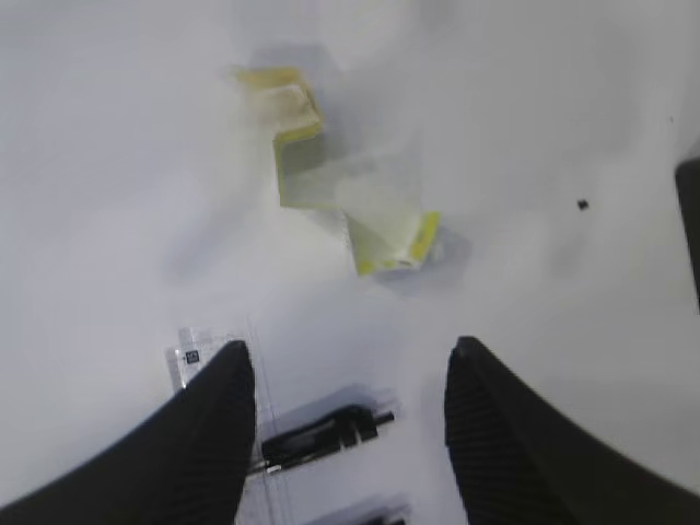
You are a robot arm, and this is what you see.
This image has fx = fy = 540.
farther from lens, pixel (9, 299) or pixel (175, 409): pixel (9, 299)
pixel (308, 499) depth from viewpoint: 241 millimetres
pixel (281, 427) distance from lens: 236 millimetres
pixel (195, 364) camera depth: 227 millimetres
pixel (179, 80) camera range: 222 millimetres
